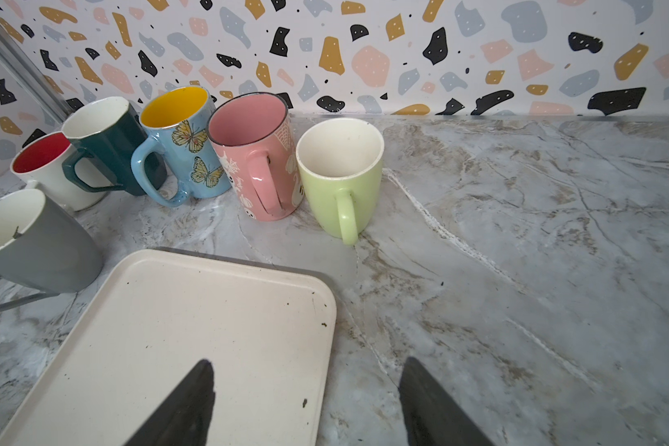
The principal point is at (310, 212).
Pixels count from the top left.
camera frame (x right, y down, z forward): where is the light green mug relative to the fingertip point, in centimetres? (3.8, -11.8, 20.0)
